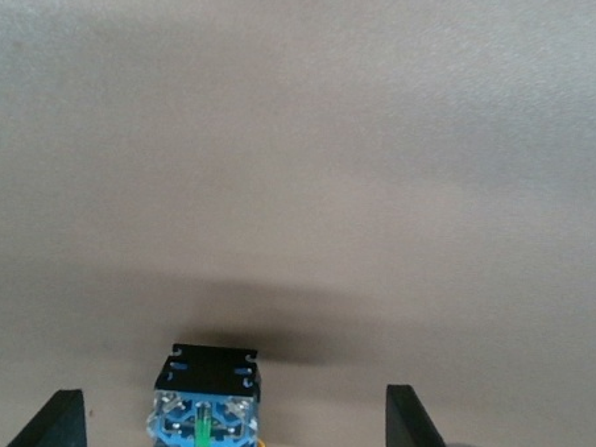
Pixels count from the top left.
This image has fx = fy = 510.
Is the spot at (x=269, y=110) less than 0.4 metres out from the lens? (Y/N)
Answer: Y
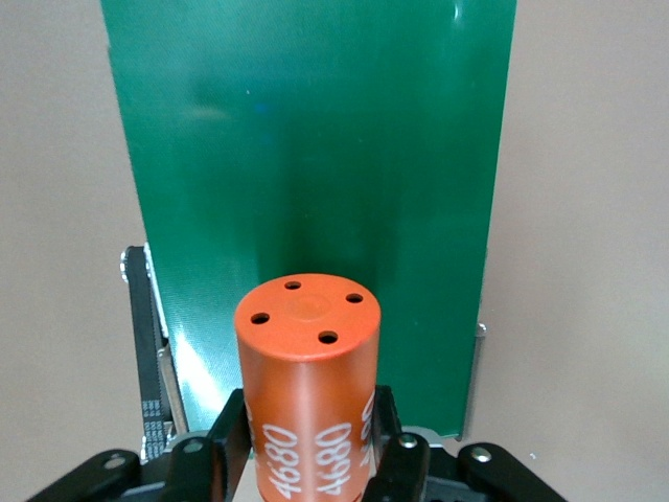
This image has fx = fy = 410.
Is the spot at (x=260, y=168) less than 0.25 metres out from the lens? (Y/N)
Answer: Y
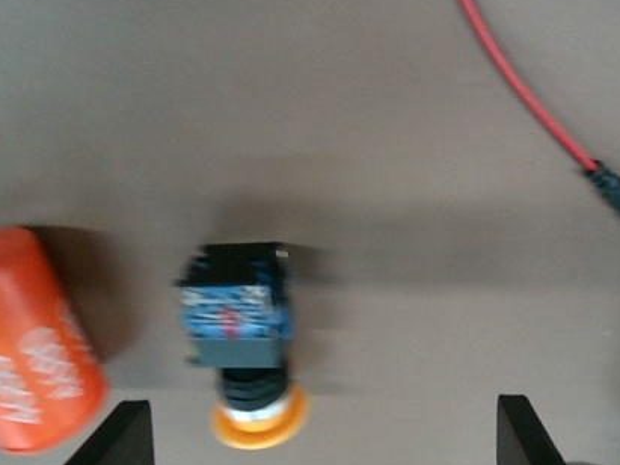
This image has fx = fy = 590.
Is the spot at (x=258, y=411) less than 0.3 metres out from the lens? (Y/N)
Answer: Y
